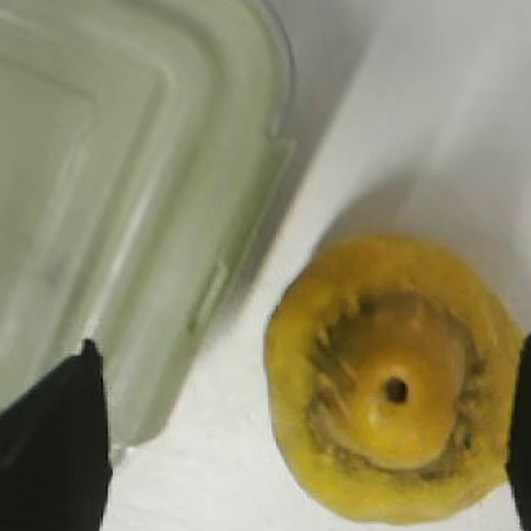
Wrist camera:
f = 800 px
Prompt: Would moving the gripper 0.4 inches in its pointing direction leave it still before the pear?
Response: yes

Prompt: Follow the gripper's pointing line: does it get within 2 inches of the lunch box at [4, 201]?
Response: no

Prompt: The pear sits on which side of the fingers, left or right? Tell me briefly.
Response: Right, no doubt.

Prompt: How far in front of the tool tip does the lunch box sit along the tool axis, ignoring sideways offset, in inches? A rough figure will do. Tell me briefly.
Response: Around 3 inches to go.

